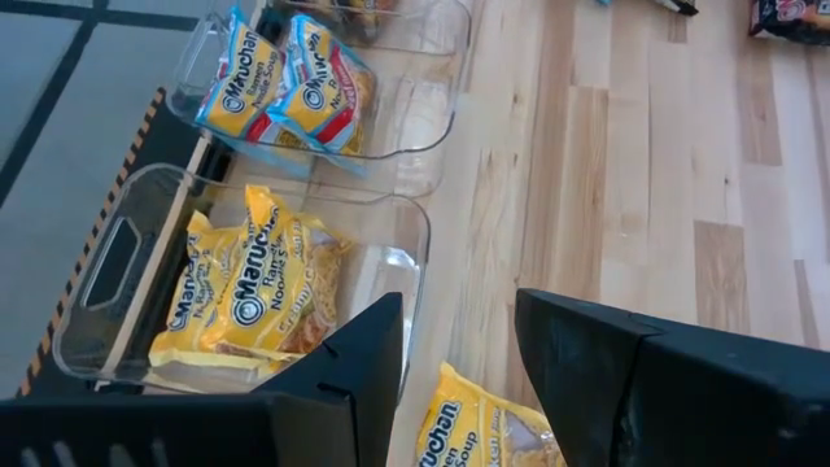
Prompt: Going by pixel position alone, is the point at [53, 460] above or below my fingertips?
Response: below

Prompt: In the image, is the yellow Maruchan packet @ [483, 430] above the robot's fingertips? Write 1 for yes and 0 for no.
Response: 0

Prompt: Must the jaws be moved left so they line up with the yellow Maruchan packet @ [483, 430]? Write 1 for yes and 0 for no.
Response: 0

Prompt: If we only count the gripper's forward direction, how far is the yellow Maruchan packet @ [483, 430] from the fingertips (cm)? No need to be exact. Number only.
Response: 16

